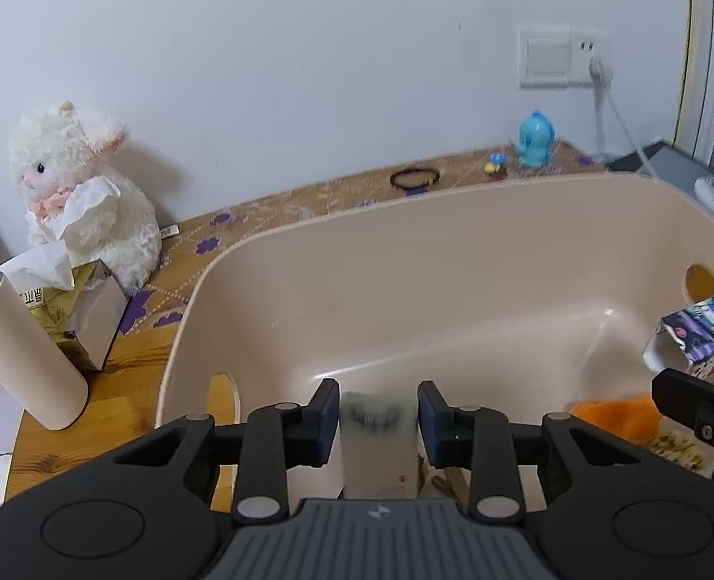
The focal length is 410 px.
How long would a straight line from point (119, 421) to point (617, 1) be in cm? No need to be exact. -> 81
Which is closest to the camera between point (152, 333) and point (275, 374)? -> point (275, 374)
Distance between point (568, 240) and point (152, 333) please
In cm, please. No need to be exact. -> 36
Depth estimate for point (418, 291), please. In cm, please. No need to be exact. -> 26
Which is the more distant of point (495, 70) and point (568, 240)? -> point (495, 70)
If I'm looking through this camera, how far away is point (119, 421) in cm? No need to be exact. -> 28
